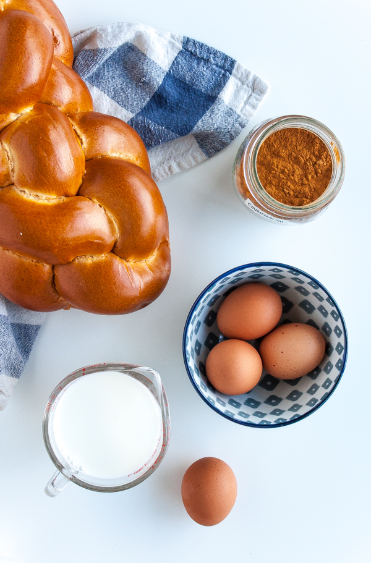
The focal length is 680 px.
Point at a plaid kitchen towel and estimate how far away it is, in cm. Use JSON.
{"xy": [167, 91], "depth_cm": 57.5}
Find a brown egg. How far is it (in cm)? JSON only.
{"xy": [209, 491], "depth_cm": 53.7}
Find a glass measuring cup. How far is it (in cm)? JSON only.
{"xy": [75, 468], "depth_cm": 53.5}
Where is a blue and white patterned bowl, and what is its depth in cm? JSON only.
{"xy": [268, 388], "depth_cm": 56.8}
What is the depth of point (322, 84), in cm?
59.2
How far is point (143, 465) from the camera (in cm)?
53.7
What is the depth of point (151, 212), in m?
0.496
